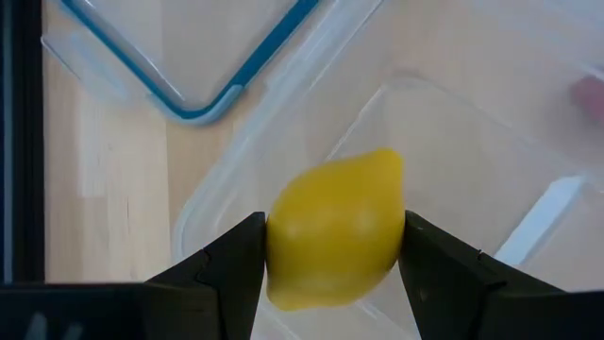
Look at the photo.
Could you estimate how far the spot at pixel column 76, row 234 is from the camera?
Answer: About 20.5 cm from the camera.
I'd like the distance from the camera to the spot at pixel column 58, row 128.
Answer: It's roughly 21.3 cm from the lens.
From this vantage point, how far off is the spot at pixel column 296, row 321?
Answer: Depth: 17.6 cm.
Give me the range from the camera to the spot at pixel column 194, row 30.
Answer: That's 19.7 cm.
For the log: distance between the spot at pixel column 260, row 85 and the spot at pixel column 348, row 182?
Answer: About 12.0 cm apart.
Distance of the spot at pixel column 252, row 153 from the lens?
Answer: Estimated at 18.7 cm.
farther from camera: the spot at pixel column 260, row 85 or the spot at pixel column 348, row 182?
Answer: The spot at pixel column 260, row 85 is further.
